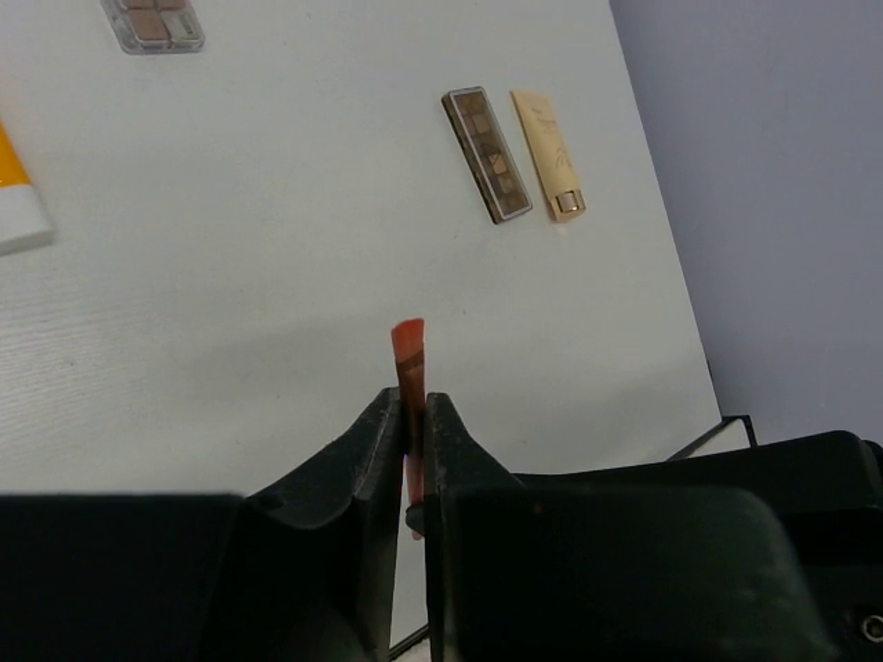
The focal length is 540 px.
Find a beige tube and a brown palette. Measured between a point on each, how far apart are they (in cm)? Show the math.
Beige tube: pixel (559, 179), depth ≈ 54.3 cm
Brown palette: pixel (467, 106), depth ≈ 50.4 cm
Gap in the image plane ≈ 11.1 cm
Depth gap = 54.3 − 50.4 = 3.9 cm
Distance = √(gap in the image plane² + depth gap²) = √(11.1² + 3.9²) = 11.8 cm
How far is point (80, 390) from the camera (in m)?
0.291
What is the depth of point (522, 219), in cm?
53.6
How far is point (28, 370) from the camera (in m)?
0.279
